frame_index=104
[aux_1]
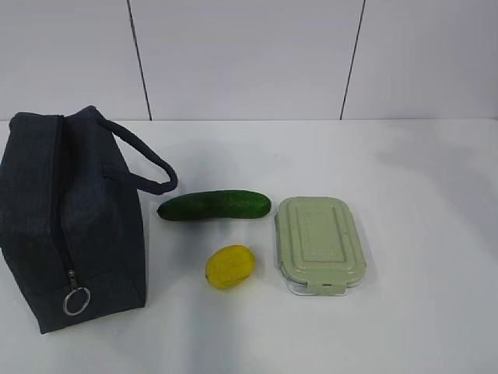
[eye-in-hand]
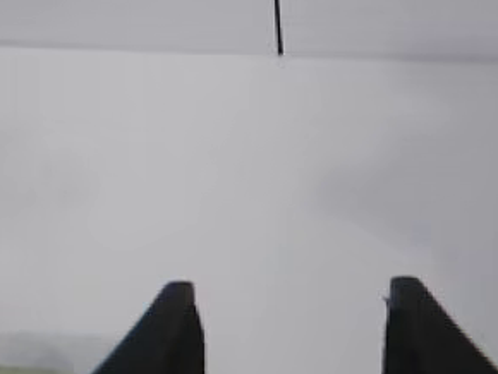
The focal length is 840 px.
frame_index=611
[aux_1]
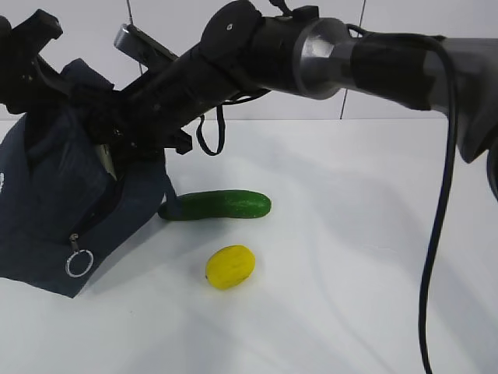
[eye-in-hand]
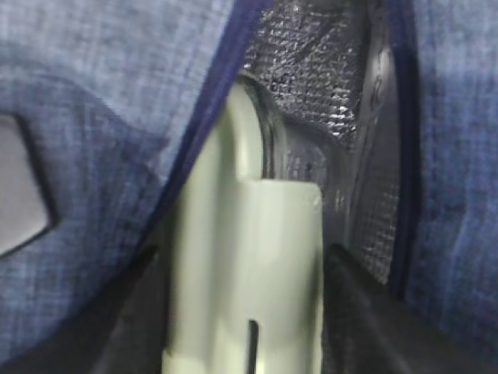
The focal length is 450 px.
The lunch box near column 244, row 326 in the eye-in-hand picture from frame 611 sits 0.103 m from the camera.
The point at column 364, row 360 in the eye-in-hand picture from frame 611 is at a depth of 0.088 m.
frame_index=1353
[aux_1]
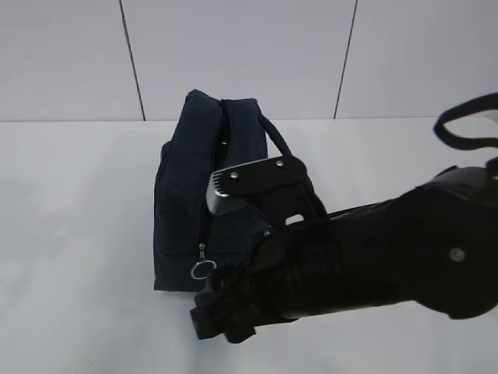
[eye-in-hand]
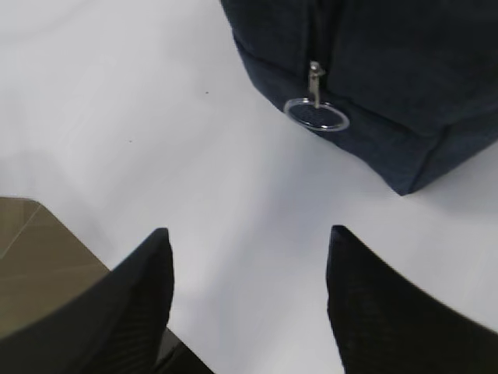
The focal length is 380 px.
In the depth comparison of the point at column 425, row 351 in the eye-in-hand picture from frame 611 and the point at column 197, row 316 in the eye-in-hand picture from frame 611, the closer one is the point at column 425, row 351 in the eye-in-hand picture from frame 611.
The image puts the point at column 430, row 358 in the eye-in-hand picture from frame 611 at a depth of 0.070 m.
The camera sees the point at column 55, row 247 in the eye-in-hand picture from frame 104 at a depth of 0.551 m.
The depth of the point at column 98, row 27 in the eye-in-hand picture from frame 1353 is 0.315 m.
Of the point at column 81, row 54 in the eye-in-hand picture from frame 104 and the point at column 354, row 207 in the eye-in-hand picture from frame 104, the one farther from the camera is the point at column 81, row 54 in the eye-in-hand picture from frame 104.
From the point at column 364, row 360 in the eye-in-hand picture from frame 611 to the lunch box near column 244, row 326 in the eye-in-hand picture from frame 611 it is 0.028 m.
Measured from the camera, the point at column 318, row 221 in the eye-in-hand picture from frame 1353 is 0.234 m away.
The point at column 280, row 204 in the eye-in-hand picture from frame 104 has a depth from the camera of 0.554 m.
